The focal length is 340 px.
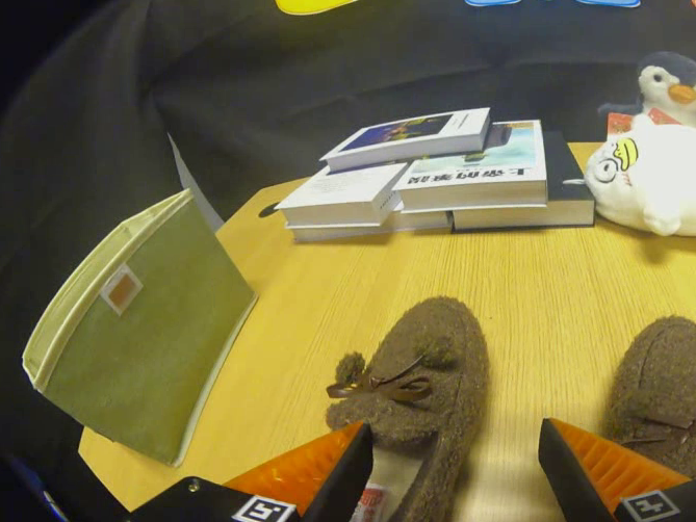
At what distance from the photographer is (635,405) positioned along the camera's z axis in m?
0.11

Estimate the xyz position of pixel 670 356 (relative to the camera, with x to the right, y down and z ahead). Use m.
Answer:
(0.170, 0.057, 0.116)

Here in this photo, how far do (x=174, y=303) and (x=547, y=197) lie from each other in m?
0.40

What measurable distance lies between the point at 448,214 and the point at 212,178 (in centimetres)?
86.7

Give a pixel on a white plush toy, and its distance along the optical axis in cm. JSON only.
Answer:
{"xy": [676, 184], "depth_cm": 19.4}

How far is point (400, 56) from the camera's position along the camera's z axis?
0.59 meters

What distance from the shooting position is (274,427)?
0.26m

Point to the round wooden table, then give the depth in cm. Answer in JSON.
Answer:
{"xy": [571, 272], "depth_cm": 25.4}

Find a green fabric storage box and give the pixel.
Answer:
(145, 335)

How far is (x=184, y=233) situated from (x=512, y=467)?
369mm

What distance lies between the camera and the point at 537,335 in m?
0.22

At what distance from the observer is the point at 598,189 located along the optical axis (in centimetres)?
27.8

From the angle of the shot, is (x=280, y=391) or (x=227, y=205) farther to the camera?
(x=227, y=205)

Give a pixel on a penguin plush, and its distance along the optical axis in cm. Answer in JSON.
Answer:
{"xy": [670, 84], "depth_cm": 21.2}

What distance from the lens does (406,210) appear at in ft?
1.23

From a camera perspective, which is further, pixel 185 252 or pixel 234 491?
pixel 185 252

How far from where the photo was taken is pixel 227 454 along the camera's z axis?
25.1cm

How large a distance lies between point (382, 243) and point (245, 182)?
2.258ft

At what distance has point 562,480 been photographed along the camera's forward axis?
0.258ft

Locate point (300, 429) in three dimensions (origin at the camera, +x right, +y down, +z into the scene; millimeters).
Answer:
(-48, 151, 245)

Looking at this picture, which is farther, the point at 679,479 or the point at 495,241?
the point at 495,241
